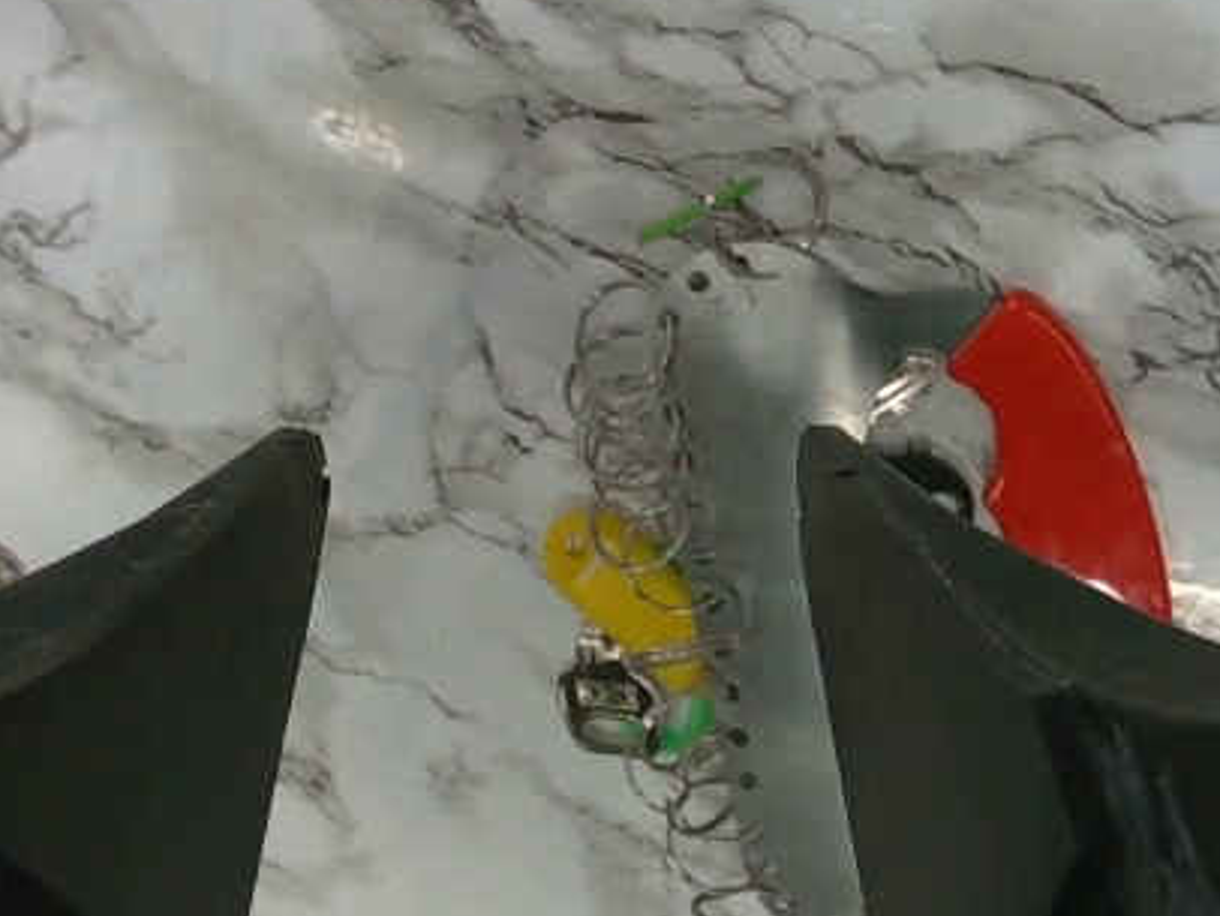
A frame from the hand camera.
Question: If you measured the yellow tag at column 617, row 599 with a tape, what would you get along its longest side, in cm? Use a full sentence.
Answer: The true length of the yellow tag at column 617, row 599, not its pixel size, is 3.7 cm.

